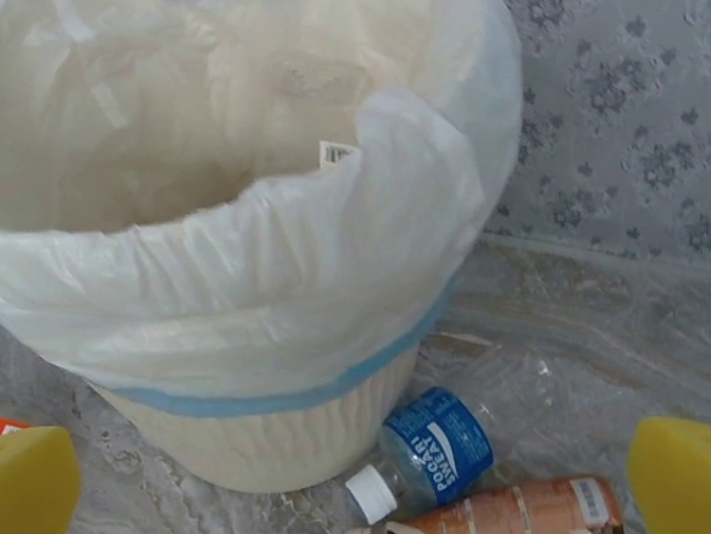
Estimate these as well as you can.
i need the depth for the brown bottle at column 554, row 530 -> 31.4 cm
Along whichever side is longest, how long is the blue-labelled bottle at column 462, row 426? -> 16.2 cm
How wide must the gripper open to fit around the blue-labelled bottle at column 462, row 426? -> 6.0 cm
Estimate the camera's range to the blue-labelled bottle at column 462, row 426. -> 35.3 cm
